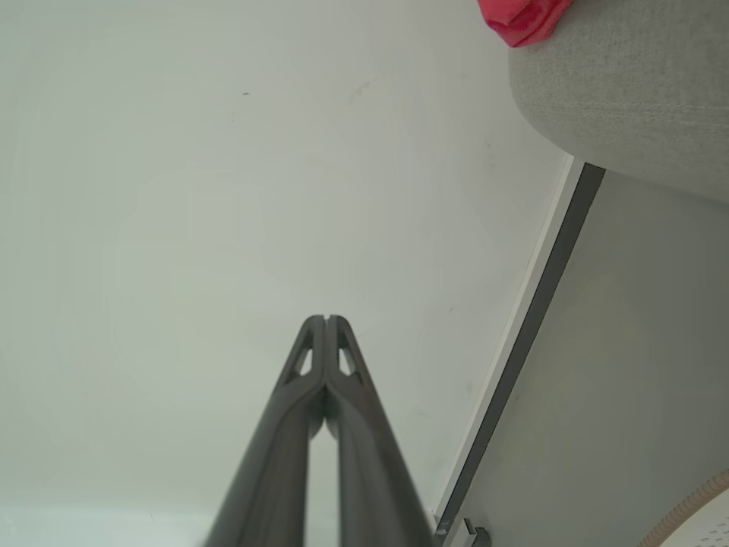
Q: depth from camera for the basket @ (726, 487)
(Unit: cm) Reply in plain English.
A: I'd say 30.5 centimeters.
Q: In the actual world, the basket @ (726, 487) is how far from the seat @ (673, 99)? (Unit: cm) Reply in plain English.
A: 32.3 centimeters
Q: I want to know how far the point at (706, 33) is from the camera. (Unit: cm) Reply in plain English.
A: Looks like 17.3 centimeters.
